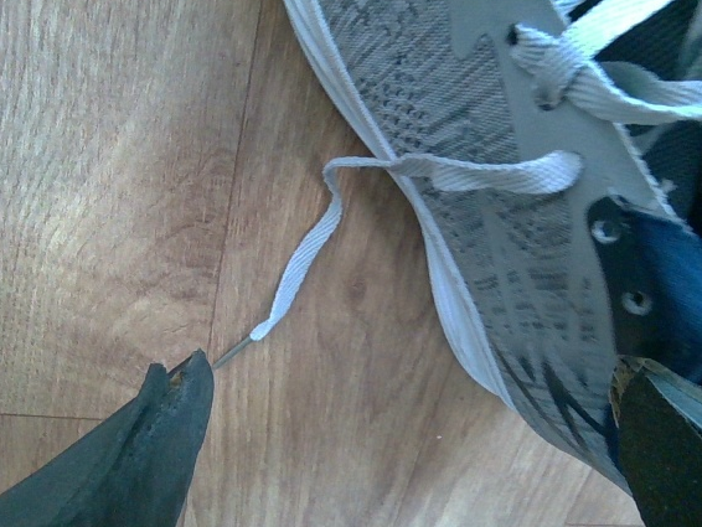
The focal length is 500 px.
Measured point to point, point (72,325) and the navy collar at (675,298) are 0.19 m apart.
The navy collar at (675,298) lies at roughly 0.09 m from the camera.
The range offset of point (233,310) beyond point (615,335) is 0.09 m.
Of point (232,17) and point (72,325), the more remote from the camera is point (72,325).
Seen from the camera, of point (542,413) and point (675,278) the further one is point (542,413).
The camera sees point (535,22) at a depth of 0.09 m.
